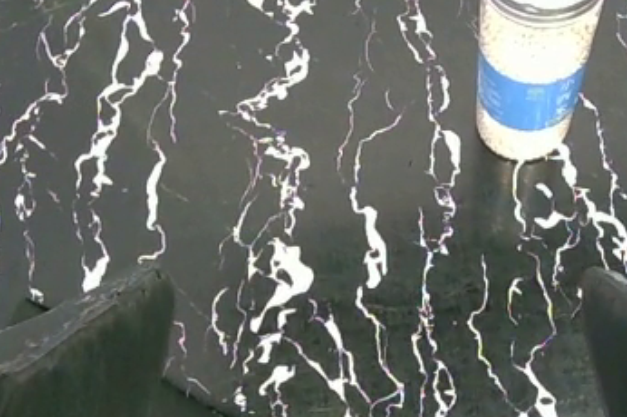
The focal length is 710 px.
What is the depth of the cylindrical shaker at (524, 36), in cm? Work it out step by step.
Actual span ~ 5.4 cm
Opposite edges: (481, 34), (591, 40)
Span in pixels = sqrt((591 - 481)**2 + (40 - 34)**2) = 110 px
Depth = focal length * actual span / span in pixels = 710 * 5.4 / 110 = 34.9 cm
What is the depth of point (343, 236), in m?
0.438
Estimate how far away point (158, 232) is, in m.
0.451
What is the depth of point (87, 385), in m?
0.105
